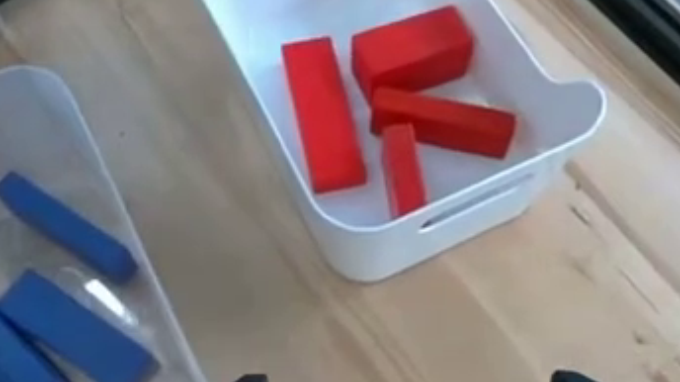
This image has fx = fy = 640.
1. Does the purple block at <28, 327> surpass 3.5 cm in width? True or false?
false
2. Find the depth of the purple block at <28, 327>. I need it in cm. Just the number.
30.0
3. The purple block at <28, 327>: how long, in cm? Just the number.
7.9
